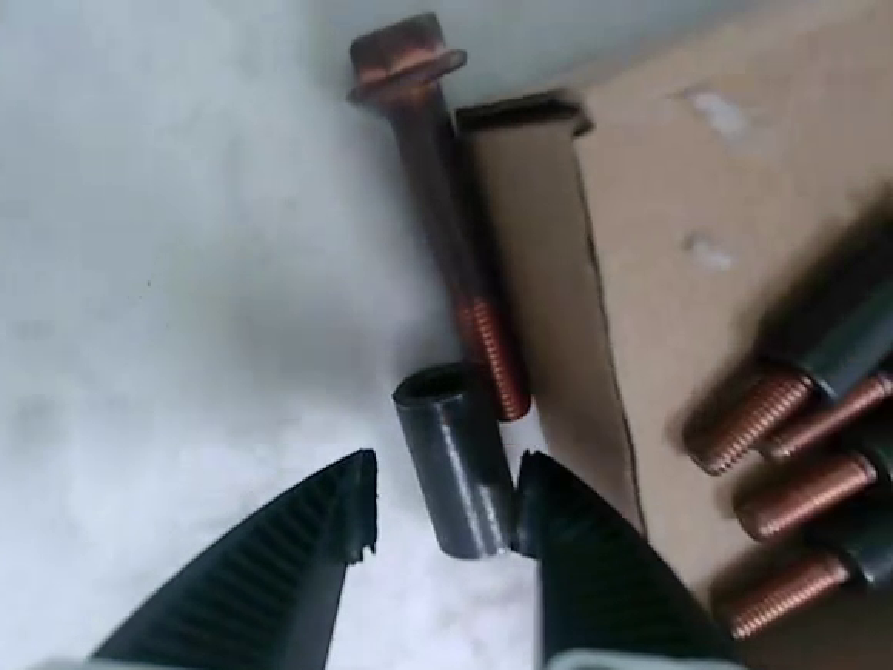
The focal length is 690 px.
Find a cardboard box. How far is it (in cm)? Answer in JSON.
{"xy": [709, 187], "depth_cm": 14.1}
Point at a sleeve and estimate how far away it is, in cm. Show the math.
Pixel: (461, 464)
Endpoints: (433, 366), (489, 555)
Size in the image = √((489 − 433)² + (555 − 366)²) = 197 px
Real size ≈ 3.8 cm
Distance from the camera = focal length × real size ÷ size in the image = 690 × 3.8 ÷ 197 = 13.3 cm
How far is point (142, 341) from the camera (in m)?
0.121
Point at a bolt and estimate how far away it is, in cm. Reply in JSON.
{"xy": [438, 202], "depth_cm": 12.1}
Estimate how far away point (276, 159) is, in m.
0.120
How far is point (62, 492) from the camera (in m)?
0.124
